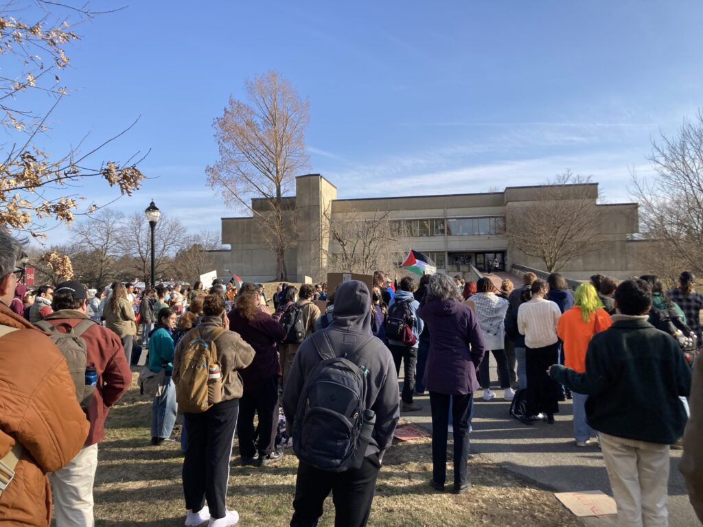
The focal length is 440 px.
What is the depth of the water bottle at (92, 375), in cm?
318.9
